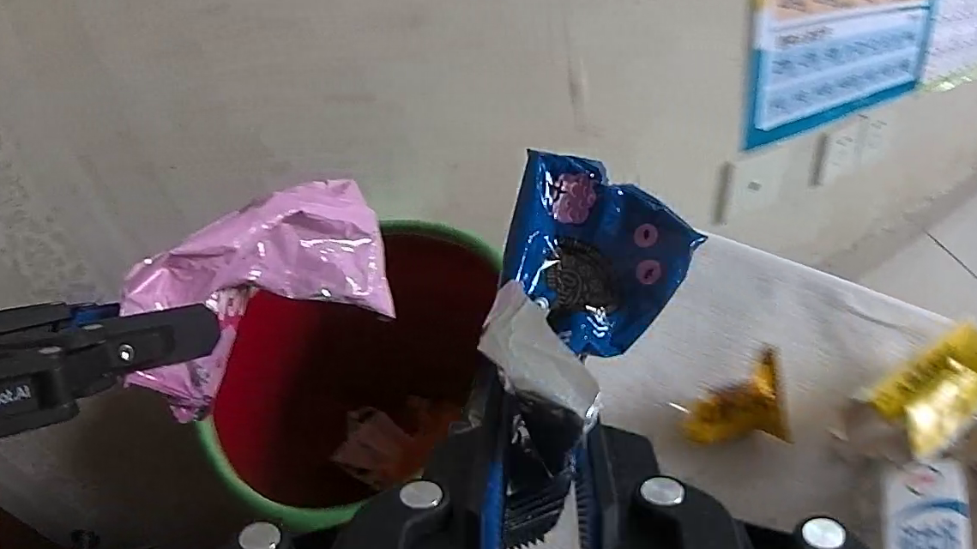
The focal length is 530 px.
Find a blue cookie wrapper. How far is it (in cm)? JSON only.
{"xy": [596, 271], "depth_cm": 14.9}
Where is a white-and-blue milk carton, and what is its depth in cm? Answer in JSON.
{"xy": [926, 535], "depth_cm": 17.3}
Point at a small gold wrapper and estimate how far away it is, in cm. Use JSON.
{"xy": [742, 407], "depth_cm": 25.0}
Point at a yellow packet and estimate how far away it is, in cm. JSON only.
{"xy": [942, 387], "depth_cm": 20.9}
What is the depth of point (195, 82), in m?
0.28
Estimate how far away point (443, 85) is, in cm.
36.9
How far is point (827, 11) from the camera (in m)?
0.47
